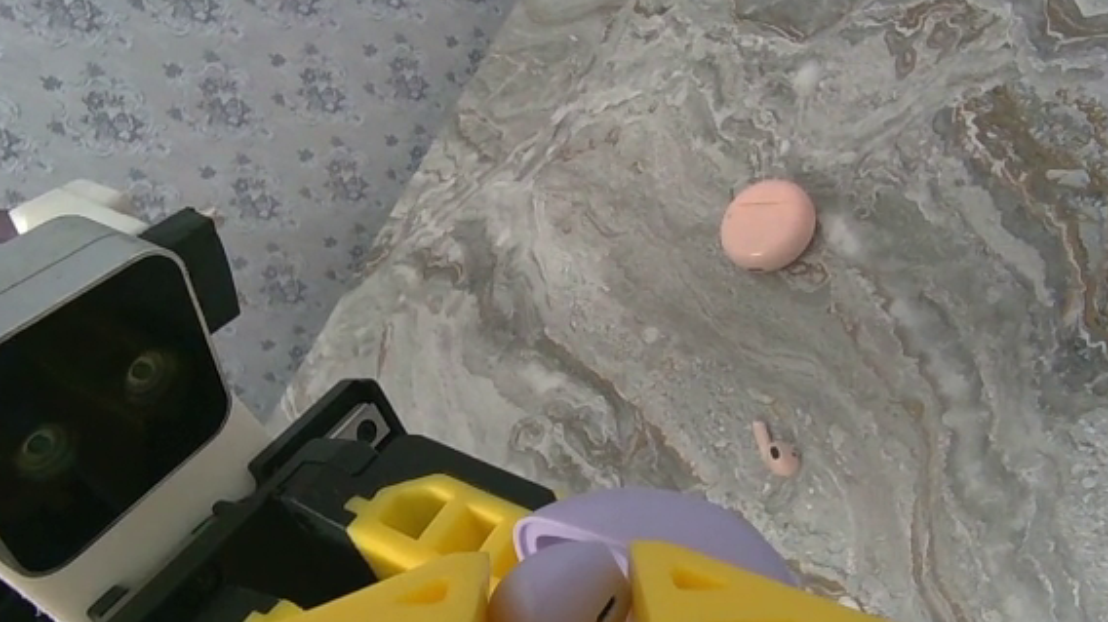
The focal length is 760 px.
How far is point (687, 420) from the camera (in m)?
0.387
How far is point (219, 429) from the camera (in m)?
0.140
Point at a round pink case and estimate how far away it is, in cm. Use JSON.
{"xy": [767, 223], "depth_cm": 38.2}
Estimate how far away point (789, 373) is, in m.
0.360
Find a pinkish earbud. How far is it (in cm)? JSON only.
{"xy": [777, 447], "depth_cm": 33.3}
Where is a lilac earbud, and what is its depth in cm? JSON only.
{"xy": [553, 613], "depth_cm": 8.2}
